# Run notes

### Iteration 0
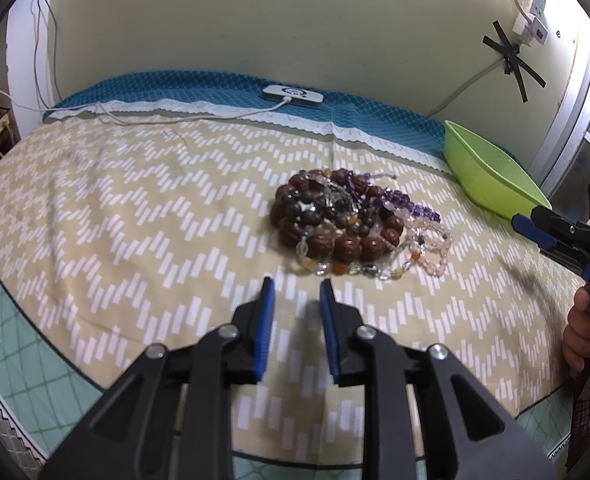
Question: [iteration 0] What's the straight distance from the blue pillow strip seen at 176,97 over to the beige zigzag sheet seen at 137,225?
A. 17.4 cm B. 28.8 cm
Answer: B


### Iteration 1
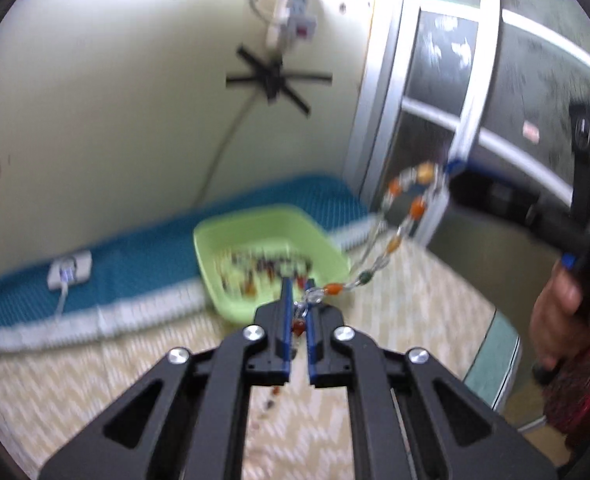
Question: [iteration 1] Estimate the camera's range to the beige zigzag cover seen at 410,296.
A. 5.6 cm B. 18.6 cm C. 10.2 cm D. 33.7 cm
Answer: D


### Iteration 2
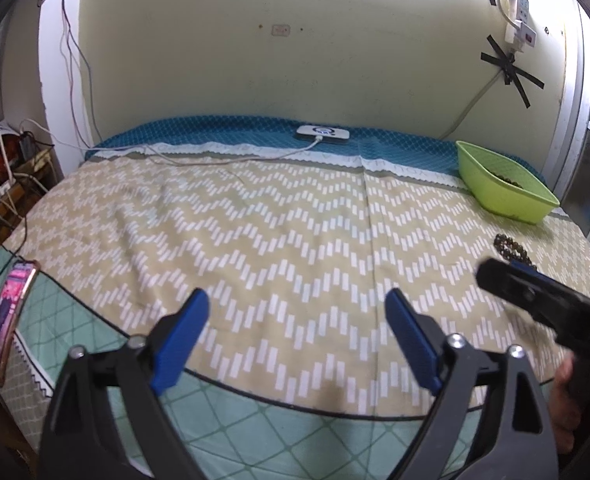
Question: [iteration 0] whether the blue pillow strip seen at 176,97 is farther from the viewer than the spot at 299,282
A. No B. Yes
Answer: B

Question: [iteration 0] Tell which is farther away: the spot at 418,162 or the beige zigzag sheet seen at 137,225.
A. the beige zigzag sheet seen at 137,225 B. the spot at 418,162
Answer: B

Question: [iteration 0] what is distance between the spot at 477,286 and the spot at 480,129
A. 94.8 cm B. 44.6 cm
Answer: B

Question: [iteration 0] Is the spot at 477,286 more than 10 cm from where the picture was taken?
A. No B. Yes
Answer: B

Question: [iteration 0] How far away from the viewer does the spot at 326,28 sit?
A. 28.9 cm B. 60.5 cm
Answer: A

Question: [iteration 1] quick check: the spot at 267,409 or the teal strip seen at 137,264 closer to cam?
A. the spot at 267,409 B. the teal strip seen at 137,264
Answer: A

